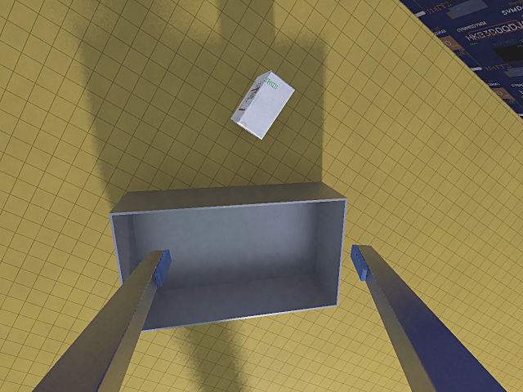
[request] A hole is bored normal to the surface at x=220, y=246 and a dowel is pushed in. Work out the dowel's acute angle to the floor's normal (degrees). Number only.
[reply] 0
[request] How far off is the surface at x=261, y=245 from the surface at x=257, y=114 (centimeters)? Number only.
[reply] 15.3
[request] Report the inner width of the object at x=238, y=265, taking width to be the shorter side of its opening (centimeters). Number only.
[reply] 11.0
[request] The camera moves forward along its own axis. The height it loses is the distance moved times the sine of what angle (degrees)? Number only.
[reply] 70
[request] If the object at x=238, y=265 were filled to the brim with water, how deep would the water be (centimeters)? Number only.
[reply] 5.9
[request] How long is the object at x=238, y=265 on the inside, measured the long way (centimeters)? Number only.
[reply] 19.5
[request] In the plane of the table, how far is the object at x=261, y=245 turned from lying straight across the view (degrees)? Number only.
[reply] 0
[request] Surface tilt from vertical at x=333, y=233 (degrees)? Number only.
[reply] 0
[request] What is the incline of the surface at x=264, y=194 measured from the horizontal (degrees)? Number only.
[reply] 90
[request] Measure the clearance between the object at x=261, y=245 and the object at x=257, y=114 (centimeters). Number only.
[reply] 5.3
